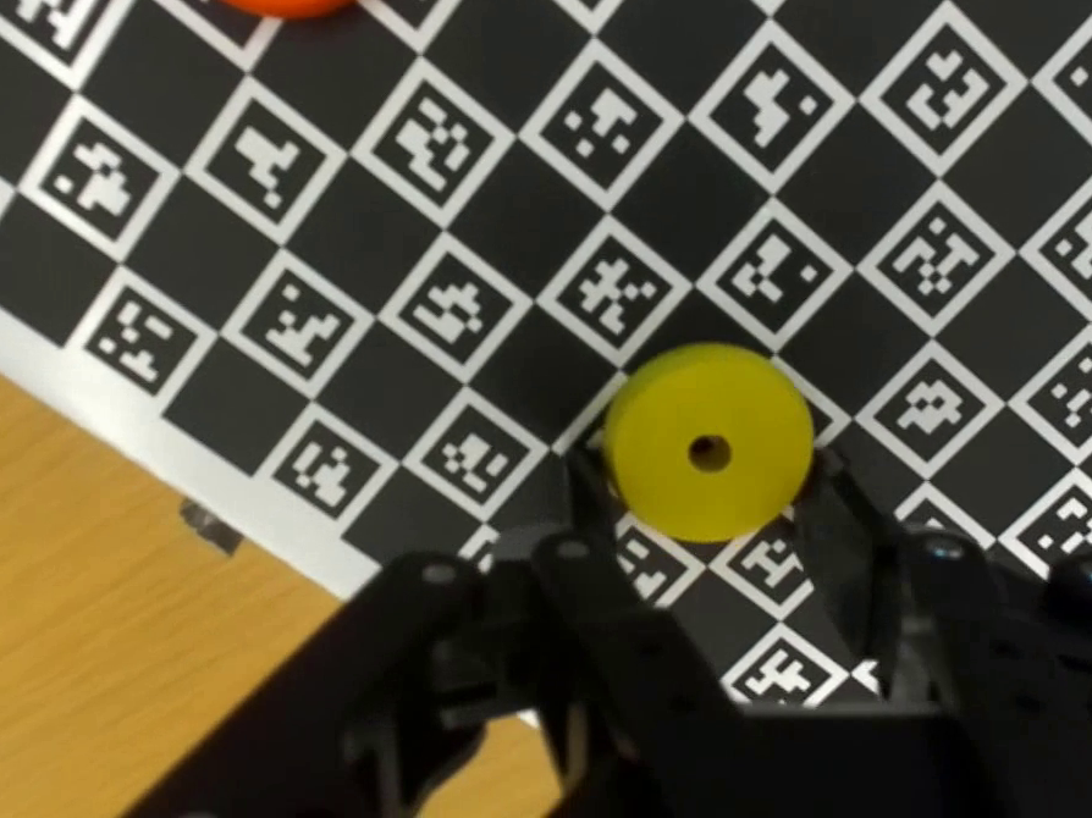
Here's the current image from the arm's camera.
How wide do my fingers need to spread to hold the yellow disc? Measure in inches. About 1.4 inches
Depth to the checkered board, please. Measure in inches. About 6.4 inches
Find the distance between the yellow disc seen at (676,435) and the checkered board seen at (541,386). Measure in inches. About 1.0 inches
